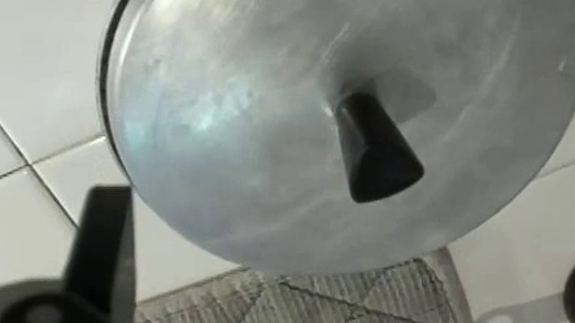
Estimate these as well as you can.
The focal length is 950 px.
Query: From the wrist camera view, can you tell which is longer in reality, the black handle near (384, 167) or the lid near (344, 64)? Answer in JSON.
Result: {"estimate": "lid"}
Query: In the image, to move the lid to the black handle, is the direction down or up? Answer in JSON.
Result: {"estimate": "down"}
